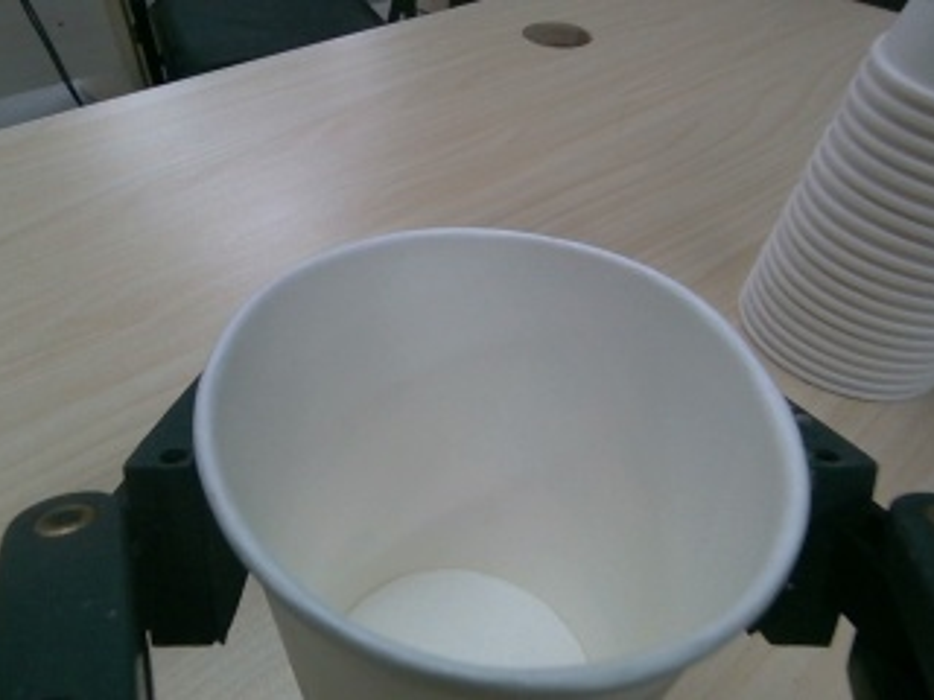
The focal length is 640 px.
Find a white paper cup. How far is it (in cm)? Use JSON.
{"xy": [500, 450], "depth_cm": 10.7}
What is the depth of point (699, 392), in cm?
8.1
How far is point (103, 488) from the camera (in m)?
0.194
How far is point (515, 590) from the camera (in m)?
0.126
